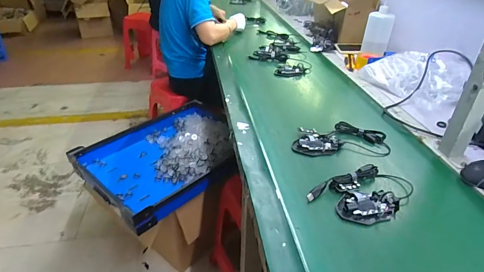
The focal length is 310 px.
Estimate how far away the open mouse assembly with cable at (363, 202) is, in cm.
59.2
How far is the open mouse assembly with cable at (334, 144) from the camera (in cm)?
74.6
